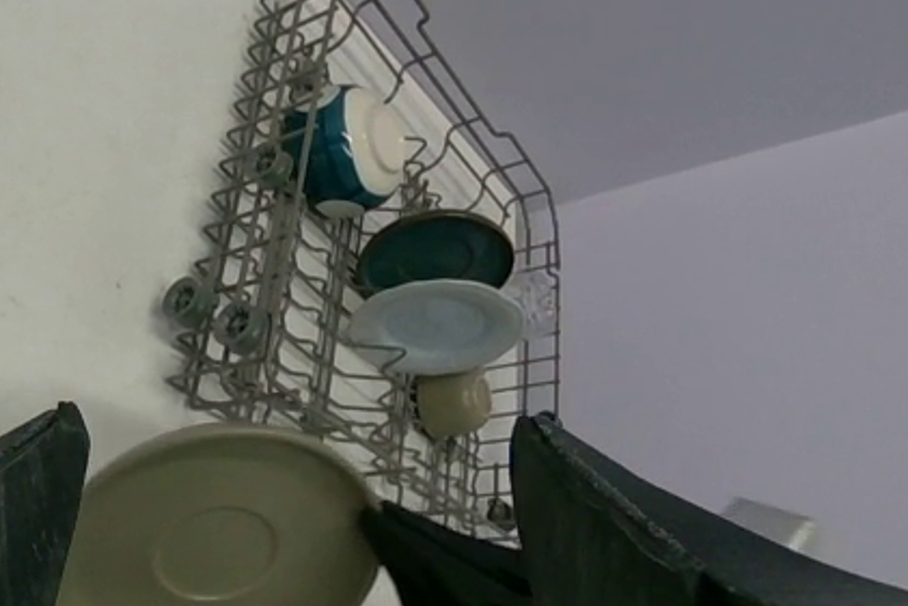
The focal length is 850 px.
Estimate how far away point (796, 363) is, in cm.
89.3
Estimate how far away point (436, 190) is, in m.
0.93
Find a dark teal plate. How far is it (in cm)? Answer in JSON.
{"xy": [445, 242], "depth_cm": 73.1}
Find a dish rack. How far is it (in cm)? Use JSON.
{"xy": [242, 376], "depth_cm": 60.8}
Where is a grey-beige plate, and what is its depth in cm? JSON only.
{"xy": [218, 555], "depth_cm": 36.9}
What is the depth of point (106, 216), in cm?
53.7
